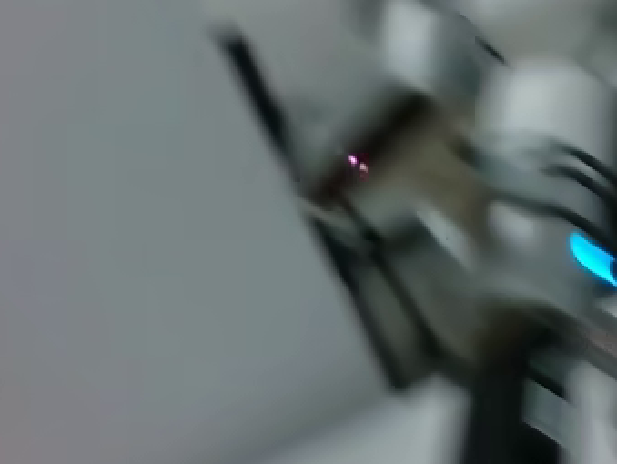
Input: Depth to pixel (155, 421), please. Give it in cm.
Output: 79.5
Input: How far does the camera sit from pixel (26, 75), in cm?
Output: 71.2
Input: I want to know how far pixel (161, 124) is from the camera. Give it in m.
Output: 0.739
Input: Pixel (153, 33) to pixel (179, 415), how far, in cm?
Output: 27.3
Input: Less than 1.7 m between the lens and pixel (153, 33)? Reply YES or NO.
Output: YES
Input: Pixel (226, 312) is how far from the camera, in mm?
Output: 782
